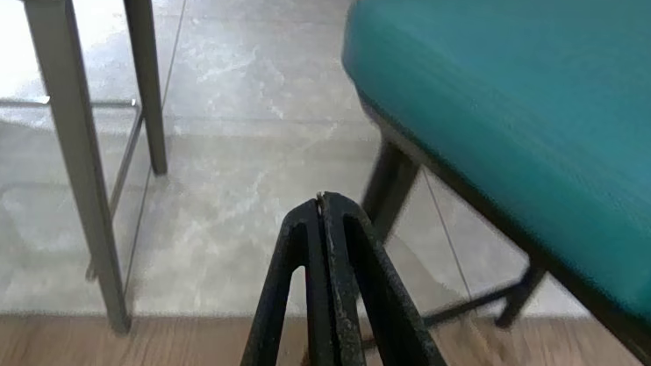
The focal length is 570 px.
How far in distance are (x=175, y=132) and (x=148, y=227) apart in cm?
34.0

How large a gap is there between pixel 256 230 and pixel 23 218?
1.486 ft

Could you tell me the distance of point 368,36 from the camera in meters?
0.411

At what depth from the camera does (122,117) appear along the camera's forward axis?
136.7 cm

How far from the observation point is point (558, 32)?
1.247ft

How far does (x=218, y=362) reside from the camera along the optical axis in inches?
33.81

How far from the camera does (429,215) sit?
1.187m

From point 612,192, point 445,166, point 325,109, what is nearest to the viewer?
point 612,192

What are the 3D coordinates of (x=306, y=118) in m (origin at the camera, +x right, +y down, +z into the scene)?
(-0.050, -0.159, 1.443)

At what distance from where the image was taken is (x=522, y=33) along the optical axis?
1.240 ft

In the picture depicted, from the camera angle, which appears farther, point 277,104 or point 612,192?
point 277,104

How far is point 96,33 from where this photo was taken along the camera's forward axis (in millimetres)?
1705

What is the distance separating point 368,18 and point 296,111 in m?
1.053

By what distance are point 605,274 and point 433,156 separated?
13.3cm

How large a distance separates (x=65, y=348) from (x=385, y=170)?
0.628m

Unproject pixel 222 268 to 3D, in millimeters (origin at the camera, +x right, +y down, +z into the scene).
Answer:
(-188, 155, 1014)

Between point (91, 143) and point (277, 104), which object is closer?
point (91, 143)

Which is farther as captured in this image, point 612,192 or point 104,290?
point 104,290

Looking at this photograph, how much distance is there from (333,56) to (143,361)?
3.715 ft

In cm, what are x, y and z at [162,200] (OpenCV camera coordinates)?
(-33.5, 3.6, 114.4)

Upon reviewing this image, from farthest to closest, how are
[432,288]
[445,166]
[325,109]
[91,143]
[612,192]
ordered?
[325,109]
[432,288]
[91,143]
[445,166]
[612,192]

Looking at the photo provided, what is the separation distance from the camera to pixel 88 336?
861 millimetres

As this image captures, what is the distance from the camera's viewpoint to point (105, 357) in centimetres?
83.7
